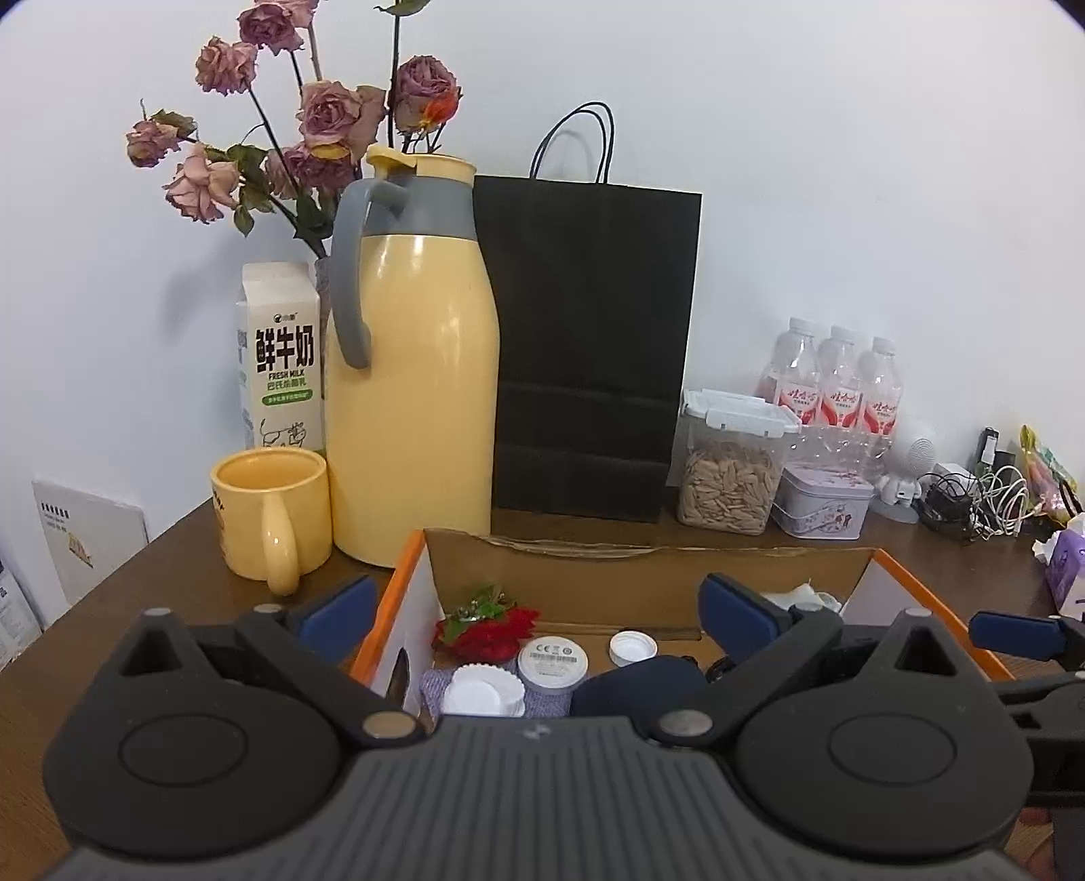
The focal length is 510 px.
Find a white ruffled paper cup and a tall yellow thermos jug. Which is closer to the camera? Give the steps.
White ruffled paper cup: pixel (483, 690), depth ≈ 22.9 cm
Tall yellow thermos jug: pixel (414, 380), depth ≈ 34.2 cm
Comparison: 22.9 < 34.2
Closer to the camera: white ruffled paper cup
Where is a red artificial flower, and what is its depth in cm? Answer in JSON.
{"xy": [489, 624], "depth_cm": 27.1}
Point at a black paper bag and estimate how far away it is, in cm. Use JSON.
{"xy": [590, 346], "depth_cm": 47.2}
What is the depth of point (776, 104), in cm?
46.7
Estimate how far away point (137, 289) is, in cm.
57.6
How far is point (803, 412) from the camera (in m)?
0.536
